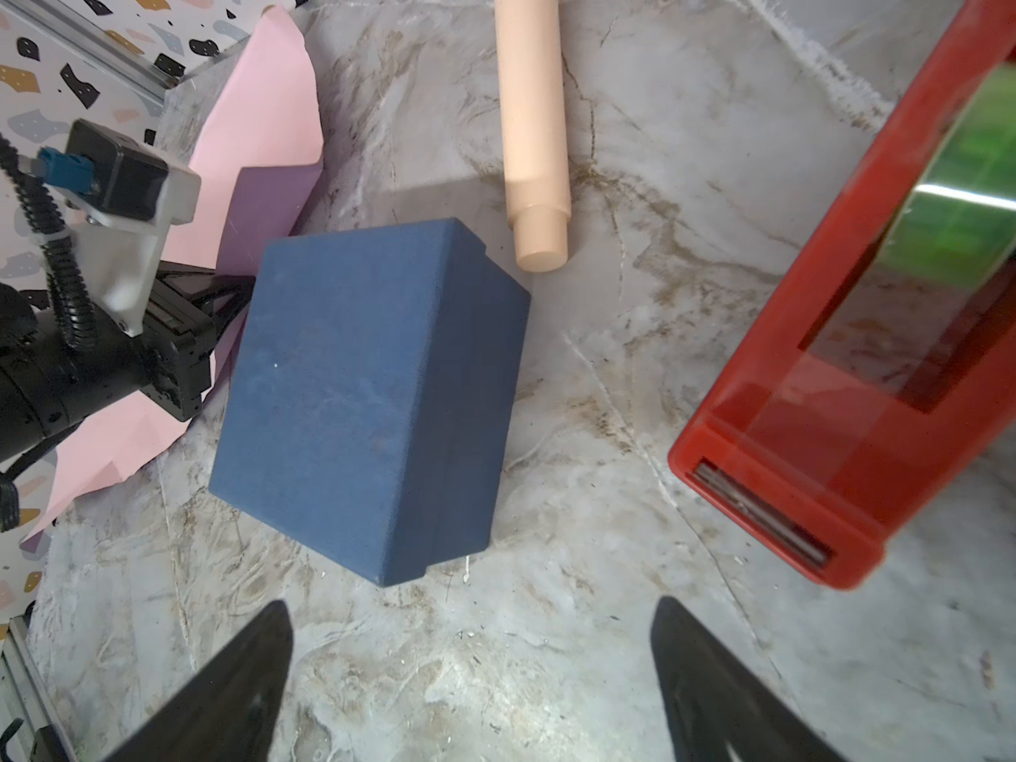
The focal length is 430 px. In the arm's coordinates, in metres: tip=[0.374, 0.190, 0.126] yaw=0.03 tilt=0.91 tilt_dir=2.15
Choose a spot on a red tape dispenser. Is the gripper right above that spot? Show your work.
Red tape dispenser: pixel (860, 331)
Going straight down, the gripper lands at: (609, 565)
Offset right in the image ~ 0.084 m
Offset up in the image ~ 0.060 m
Image right, in the arm's axes = (cos(yaw), sin(yaw)) = (cos(0.03), sin(0.03)) = (1.000, 0.030)
Image up, in the arm's axes = (-sin(yaw), cos(yaw)) = (-0.030, 1.000)
Move = offset right * image right + offset up * image up = 0.084 * (1.000, 0.030) + 0.060 * (-0.030, 1.000) = (0.082, 0.063) m
Target = tip + move = (0.374, 0.190) + (0.082, 0.063) = (0.456, 0.253) m
Distance to move = sqrt(0.082**2 + 0.063**2) = 0.103 m
Lined up (within 0.02 m)? 0.103 >= 0.02, so no
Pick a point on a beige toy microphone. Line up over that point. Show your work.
Beige toy microphone: pixel (530, 131)
Going straight down, the gripper lands at: (609, 565)
Offset right in the image ~ -0.009 m
Offset up in the image ~ 0.184 m
Image right, in the arm's axes = (cos(yaw), sin(yaw)) = (cos(0.03), sin(0.03)) = (1.000, 0.030)
Image up, in the arm's axes = (-sin(yaw), cos(yaw)) = (-0.030, 1.000)
Move = offset right * image right + offset up * image up = -0.009 * (1.000, 0.030) + 0.184 * (-0.030, 1.000) = (-0.015, 0.184) m
Target = tip + move = (0.374, 0.190) + (-0.015, 0.184) = (0.359, 0.374) m
Distance to move = sqrt((-0.015)**2 + 0.184**2) = 0.185 m
Lined up already (within 0.02 m)? 0.185 >= 0.02, so no
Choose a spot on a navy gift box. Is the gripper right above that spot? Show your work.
Navy gift box: pixel (374, 395)
Going straight down, the gripper lands at: (609, 565)
Offset right in the image ~ -0.062 m
Offset up in the image ~ 0.062 m
Image right, in the arm's axes = (cos(yaw), sin(yaw)) = (cos(0.03), sin(0.03)) = (1.000, 0.030)
Image up, in the arm's axes = (-sin(yaw), cos(yaw)) = (-0.030, 1.000)
Move = offset right * image right + offset up * image up = -0.062 * (1.000, 0.030) + 0.062 * (-0.030, 1.000) = (-0.064, 0.060) m
Target = tip + move = (0.374, 0.190) + (-0.064, 0.060) = (0.310, 0.250) m
Distance to move = sqrt((-0.064)**2 + 0.060**2) = 0.088 m
Lined up (within 0.02 m)? 0.088 >= 0.02, so no
